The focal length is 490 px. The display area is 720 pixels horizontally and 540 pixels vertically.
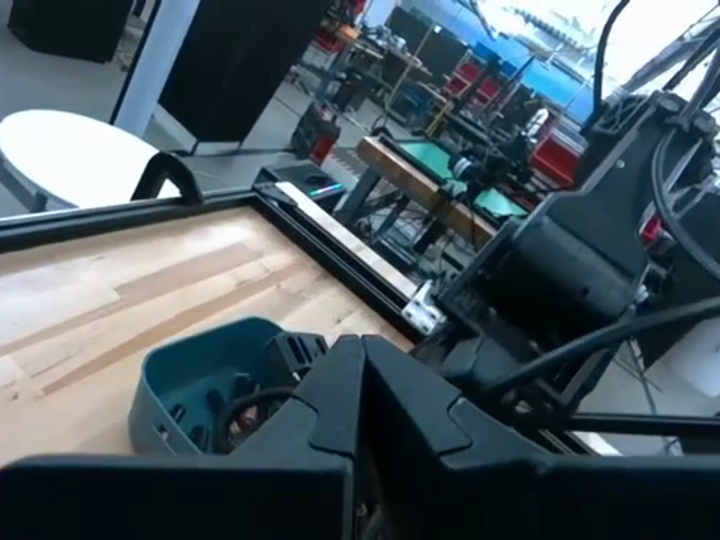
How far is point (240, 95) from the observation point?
3.127 metres

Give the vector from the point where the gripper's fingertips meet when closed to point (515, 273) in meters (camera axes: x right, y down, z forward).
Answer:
(0.076, -0.018, 0.139)

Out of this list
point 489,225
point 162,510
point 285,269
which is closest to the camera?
point 162,510

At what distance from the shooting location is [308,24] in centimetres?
317.6

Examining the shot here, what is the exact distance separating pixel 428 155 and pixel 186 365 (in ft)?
6.065

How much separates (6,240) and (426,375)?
0.434 metres

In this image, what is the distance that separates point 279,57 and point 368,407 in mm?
3448

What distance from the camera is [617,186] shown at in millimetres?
291

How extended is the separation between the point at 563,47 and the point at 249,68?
10.666 feet

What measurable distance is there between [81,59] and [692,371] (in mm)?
5886

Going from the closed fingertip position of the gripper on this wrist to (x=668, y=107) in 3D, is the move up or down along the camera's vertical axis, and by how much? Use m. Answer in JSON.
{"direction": "up", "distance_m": 0.126}

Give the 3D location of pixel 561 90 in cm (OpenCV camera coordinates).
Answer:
(190.5, -170.3, 477.1)

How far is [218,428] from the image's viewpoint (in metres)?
0.378

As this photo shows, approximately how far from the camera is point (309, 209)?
2.861ft

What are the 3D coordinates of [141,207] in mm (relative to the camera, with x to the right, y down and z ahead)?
(-248, -71, 532)

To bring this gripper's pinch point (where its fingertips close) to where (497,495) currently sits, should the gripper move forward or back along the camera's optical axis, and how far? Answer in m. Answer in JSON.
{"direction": "back", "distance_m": 0.064}

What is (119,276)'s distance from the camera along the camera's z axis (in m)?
0.450

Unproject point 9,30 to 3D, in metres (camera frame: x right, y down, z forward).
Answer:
(-2.187, -1.497, 2.846)

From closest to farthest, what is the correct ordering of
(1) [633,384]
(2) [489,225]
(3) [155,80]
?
(2) [489,225] < (3) [155,80] < (1) [633,384]

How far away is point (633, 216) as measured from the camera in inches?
11.09

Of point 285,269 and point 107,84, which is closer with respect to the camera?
point 285,269

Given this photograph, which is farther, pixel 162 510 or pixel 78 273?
pixel 78 273

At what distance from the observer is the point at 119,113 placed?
232.1cm

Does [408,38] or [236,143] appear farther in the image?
[408,38]

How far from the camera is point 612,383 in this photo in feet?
12.915

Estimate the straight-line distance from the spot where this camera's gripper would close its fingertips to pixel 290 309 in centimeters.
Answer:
48.0

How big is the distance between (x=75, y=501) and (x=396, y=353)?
67 mm
